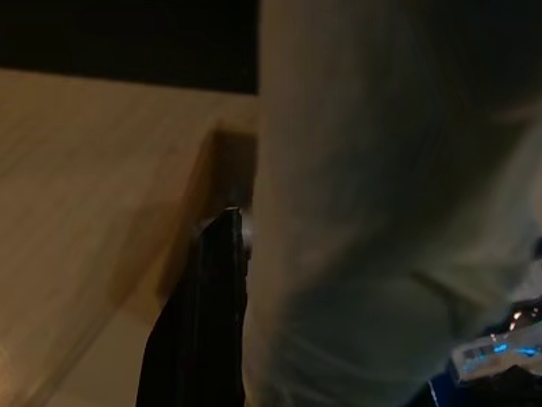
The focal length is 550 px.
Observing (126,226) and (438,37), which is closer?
(438,37)

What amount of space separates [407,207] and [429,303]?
0.071 ft

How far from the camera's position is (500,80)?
66mm

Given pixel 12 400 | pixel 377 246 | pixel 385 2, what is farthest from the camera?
pixel 12 400

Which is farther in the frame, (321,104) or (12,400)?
(12,400)

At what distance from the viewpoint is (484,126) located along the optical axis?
70 millimetres

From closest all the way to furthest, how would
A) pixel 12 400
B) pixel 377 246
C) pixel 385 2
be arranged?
1. pixel 385 2
2. pixel 377 246
3. pixel 12 400

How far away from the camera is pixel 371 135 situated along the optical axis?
0.074m

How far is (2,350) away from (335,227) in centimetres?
85.4

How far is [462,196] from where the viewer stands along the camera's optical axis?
7.8 cm

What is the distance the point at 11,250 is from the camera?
0.869 m

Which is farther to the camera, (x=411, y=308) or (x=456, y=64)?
(x=411, y=308)

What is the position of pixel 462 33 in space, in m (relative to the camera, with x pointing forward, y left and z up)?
(0.062, -0.022, 0.019)

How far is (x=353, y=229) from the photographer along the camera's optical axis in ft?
0.271

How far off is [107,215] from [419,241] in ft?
2.896

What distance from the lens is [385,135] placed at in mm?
73

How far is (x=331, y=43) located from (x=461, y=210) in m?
0.030

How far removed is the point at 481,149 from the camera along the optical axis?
2.85 inches

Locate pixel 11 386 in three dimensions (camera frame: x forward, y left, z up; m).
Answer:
(0.781, 0.374, -0.263)

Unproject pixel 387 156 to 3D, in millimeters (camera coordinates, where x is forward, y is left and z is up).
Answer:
(75, -16, 6)

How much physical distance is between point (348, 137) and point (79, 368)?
2.700 feet

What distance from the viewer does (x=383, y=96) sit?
0.070 m
